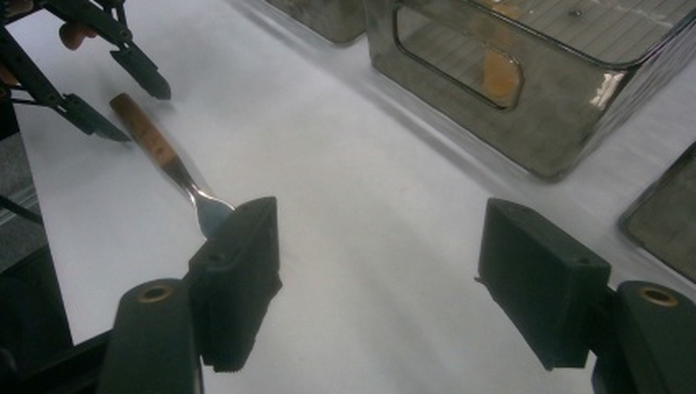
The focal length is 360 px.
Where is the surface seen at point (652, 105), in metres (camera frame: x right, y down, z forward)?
(0.175, -0.052, 0.203)

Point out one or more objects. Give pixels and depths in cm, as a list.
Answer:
- fork [156,143]: 24.4 cm

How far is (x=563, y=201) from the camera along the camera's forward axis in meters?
0.182

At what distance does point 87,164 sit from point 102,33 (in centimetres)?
9.0

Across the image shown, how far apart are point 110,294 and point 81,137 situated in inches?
5.58

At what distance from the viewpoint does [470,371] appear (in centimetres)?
15.0

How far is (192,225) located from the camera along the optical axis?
0.210 meters

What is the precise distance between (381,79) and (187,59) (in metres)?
0.169

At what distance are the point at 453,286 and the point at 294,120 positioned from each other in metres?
0.147

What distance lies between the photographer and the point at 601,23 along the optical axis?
0.241 metres

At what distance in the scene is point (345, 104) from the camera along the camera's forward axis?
9.57 inches

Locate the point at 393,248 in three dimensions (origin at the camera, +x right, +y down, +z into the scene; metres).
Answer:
(0.023, 0.027, 0.184)

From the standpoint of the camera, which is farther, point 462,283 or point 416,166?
point 416,166

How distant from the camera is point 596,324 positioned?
0.221ft

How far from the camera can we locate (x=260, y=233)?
8.3cm

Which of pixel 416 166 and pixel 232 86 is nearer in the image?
pixel 416 166

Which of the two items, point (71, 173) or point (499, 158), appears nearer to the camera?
point (499, 158)

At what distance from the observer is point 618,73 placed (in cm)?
12.5
